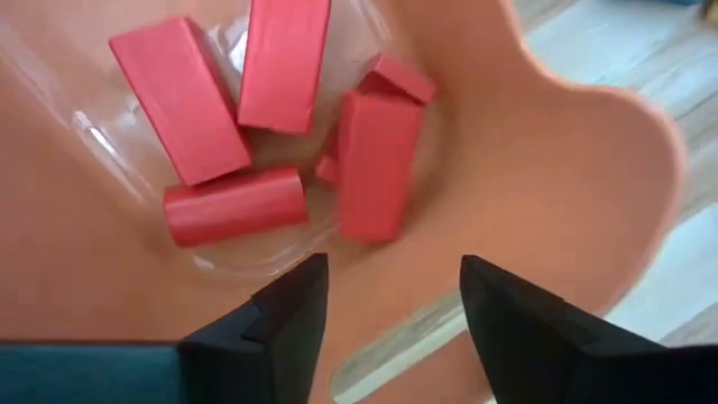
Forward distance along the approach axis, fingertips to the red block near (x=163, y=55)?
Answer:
45mm
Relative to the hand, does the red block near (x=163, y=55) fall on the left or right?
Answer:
Left
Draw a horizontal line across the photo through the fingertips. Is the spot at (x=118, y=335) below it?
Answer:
Yes
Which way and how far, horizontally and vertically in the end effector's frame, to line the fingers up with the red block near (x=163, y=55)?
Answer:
83mm to the left, then 62mm up
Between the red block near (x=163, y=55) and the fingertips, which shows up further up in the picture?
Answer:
The red block near (x=163, y=55)
